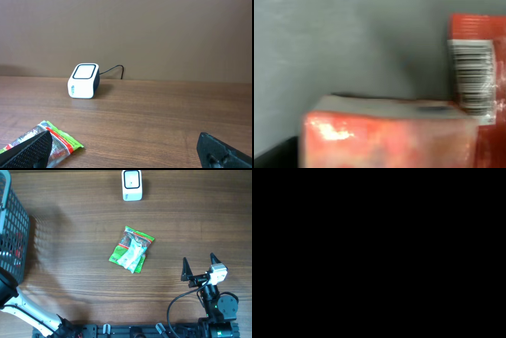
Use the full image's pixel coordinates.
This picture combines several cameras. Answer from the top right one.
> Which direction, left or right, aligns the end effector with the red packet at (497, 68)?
right
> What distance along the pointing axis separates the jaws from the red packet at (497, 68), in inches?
0.3
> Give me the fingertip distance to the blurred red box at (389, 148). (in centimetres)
2.5
